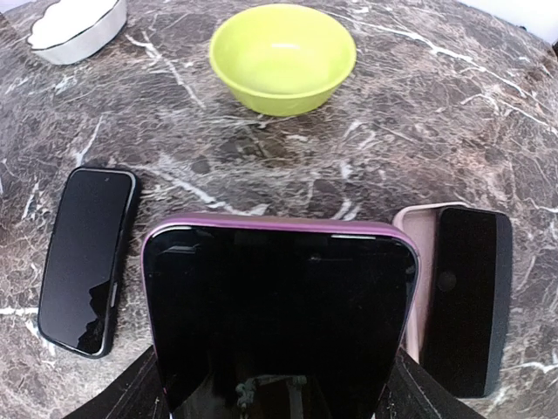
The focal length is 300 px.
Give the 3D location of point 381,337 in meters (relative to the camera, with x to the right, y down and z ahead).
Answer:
(0.032, 0.036, 0.077)

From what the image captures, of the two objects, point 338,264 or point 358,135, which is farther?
point 358,135

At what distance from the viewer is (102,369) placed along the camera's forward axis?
185mm

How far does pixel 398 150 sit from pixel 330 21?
0.125 meters

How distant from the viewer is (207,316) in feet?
0.254

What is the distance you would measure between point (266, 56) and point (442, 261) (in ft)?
0.747

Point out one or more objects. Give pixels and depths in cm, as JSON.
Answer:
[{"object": "dark phone", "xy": [455, 297], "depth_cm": 18.4}, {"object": "purple-edged phone", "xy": [279, 314], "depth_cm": 7.7}]

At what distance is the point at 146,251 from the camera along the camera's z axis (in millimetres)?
72

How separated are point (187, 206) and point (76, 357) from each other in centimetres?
15.8

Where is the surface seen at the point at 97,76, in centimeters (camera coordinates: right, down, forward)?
(-19.1, -14.7, 26.8)

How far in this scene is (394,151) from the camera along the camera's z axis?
9.25 inches

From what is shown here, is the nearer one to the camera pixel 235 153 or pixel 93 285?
pixel 93 285

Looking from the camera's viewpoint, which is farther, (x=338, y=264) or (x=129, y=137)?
(x=129, y=137)

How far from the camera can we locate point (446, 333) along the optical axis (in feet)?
0.582

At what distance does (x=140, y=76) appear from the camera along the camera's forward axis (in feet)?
0.867

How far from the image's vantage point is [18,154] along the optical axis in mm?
243

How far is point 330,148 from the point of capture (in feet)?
0.773

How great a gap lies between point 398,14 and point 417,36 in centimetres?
4.3
